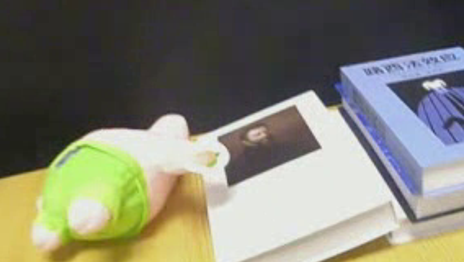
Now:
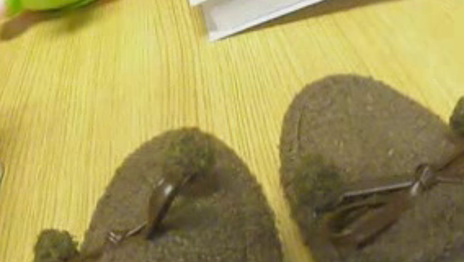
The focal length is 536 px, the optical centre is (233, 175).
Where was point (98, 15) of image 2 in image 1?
[138, 251]
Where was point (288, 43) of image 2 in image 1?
out of view
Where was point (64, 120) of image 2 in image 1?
out of view
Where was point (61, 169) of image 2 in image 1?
out of view
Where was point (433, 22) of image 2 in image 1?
out of view
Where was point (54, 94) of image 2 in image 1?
out of view
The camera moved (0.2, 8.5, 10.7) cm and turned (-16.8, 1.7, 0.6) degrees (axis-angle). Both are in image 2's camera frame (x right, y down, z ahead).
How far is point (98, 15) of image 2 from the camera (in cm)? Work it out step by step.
Same point in image 1: (138, 251)
Lens distortion: too large to triangulate
Depth ~ 43.7 cm
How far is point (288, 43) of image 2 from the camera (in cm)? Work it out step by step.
Same point in image 1: out of view, so can't triangulate
Depth ~ 35.2 cm
